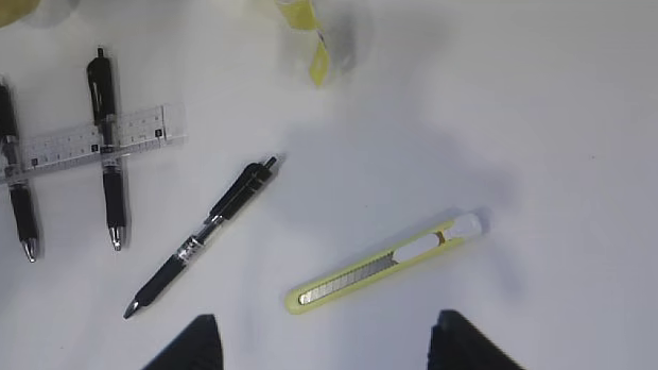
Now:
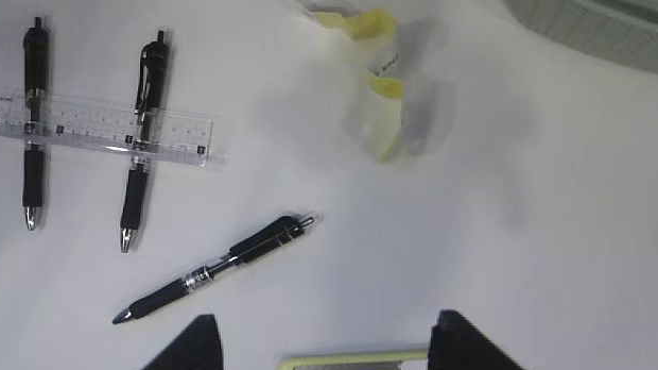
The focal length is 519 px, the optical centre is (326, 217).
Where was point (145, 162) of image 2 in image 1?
[115, 163]
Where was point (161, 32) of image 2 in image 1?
[100, 49]
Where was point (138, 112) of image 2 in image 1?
[97, 122]
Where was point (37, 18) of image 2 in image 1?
out of view
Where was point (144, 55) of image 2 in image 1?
[90, 73]
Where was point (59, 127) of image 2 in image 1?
[34, 160]
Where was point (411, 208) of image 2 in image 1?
[360, 117]
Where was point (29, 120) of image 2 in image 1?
[7, 164]
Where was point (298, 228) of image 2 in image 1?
[265, 170]
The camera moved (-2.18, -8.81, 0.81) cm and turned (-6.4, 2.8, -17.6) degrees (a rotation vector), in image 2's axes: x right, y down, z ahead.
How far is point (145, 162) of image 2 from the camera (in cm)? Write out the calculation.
In image 1: (115, 163)
Lens distortion: small
Without the rotation = (115, 163) rotated by (6.4, -2.8, 17.6) degrees = (116, 34)
Parallax in y = 34 - 162 = -128 px
Pixels from centre = 34 - 217 = -183 px
Depth = (focal length × move down - pixels from centre × move ahead) / parallax = (519 × (-8.81) - (-183) × 0.81) / (-128) = (-4572.39 - (-148.23)) / (-128) = -4424.16 / (-128) = 34.6 cm
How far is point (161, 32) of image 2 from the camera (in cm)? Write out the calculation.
In image 1: (100, 49)
Lens distortion: small
Without the rotation = (100, 49) rotated by (6.4, -2.8, 17.6) degrees = (133, -92)
Parallax in y = -92 - 32 = -124 px
Pixels from centre = -92 - 217 = -309 px
Depth = (focal length × move down - pixels from centre × move ahead) / parallax = (519 × (-8.81) - (-309) × 0.81) / (-124) = (-4572.39 - (-250.29)) / (-124) = -4322.1 / (-124) = 34.9 cm
